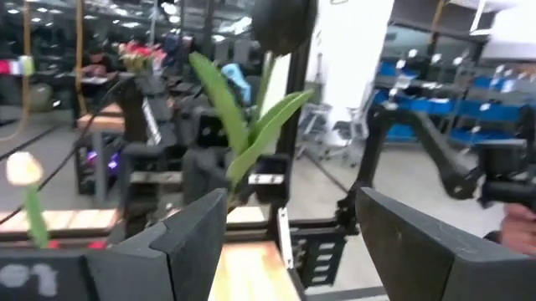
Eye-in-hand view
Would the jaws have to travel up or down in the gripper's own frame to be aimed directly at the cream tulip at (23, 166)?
down
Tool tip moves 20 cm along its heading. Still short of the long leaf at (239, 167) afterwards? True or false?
false
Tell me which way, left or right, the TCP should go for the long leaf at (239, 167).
left
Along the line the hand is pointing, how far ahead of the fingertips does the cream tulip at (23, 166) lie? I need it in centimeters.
23.4 cm
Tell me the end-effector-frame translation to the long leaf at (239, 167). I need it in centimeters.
3.5 cm to the left, then 2.9 cm down, then 10.2 cm forward
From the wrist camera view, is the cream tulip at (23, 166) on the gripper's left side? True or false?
true
